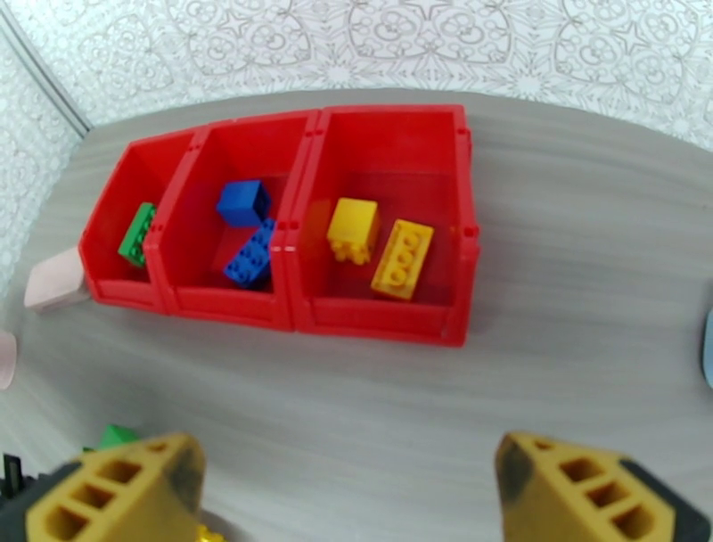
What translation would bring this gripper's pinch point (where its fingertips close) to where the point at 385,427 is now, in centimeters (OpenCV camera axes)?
(2.1, 6.1, 16.0)

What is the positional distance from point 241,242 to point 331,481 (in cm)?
22.8

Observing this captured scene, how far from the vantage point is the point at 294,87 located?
0.470 metres

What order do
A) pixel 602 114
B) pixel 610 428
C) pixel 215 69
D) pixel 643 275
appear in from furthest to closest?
1. pixel 215 69
2. pixel 602 114
3. pixel 643 275
4. pixel 610 428

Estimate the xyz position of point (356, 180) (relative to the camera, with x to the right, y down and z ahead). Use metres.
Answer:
(0.002, -0.088, 0.349)

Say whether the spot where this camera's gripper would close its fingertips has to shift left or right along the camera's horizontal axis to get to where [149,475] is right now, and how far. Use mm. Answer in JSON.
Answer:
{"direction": "left", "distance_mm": 47}

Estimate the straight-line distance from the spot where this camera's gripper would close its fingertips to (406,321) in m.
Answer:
0.157

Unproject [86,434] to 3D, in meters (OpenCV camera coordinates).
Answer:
(-0.287, 0.173, 0.288)

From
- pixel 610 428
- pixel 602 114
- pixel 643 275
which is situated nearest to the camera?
pixel 610 428

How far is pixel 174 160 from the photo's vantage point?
1.195 ft

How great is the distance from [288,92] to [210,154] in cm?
21.9

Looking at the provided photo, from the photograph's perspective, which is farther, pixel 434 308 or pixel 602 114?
pixel 602 114

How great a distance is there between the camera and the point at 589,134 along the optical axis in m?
0.329

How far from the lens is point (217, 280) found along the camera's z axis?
1.083ft

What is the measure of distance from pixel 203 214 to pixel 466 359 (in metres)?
0.257

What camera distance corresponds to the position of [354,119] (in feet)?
0.957

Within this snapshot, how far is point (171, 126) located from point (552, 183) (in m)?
0.507

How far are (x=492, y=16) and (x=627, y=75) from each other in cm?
18.3

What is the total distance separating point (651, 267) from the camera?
0.827 ft

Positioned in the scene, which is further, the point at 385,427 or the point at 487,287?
the point at 487,287

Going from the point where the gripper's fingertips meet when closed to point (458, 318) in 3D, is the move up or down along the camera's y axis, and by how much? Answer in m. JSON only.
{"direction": "up", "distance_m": 0.020}

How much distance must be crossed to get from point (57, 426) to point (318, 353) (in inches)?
13.72

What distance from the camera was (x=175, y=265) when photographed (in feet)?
0.935

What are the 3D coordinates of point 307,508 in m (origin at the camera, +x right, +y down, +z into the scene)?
(-0.034, 0.173, 0.231)

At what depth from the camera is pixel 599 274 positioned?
0.863 ft

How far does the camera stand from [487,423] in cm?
23.5

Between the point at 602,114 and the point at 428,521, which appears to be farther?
the point at 602,114
